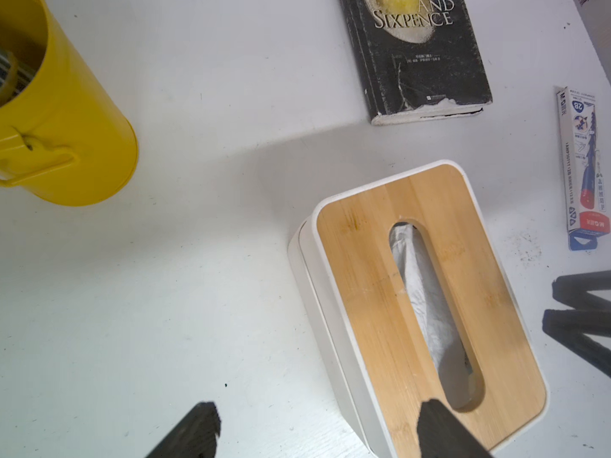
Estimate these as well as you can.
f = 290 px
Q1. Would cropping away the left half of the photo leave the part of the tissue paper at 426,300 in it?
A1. yes

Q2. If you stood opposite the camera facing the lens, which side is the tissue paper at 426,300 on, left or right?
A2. left

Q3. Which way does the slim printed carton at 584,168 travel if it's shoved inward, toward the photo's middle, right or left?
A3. left

